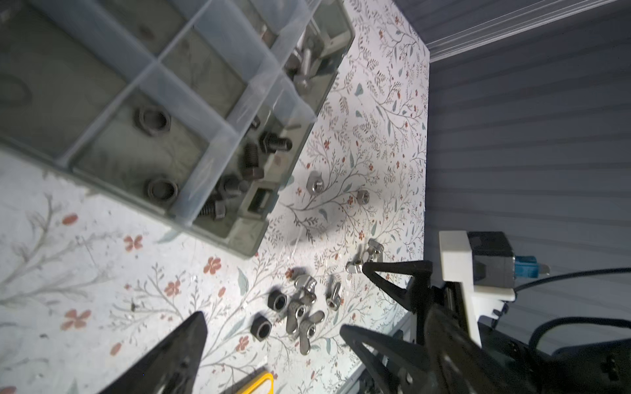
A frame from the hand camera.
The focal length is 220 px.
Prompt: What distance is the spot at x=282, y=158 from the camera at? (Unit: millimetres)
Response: 246

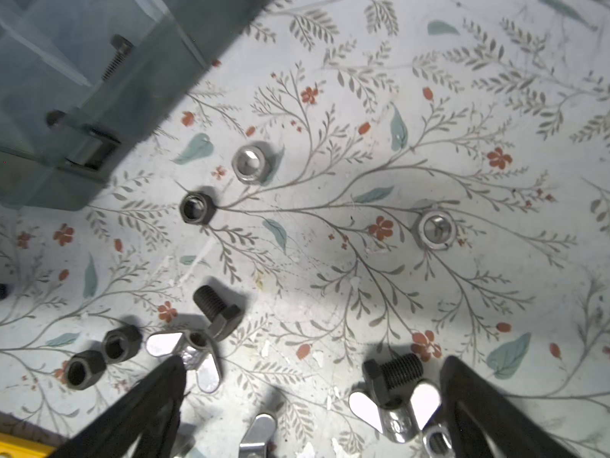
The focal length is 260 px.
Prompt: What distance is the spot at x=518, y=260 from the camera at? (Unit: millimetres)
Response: 161

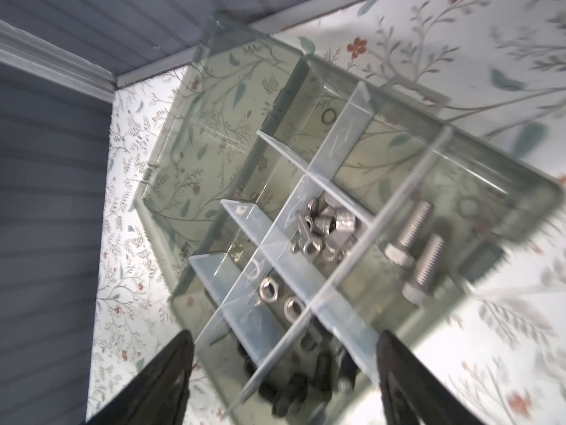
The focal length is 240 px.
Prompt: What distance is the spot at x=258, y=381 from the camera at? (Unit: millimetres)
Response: 237

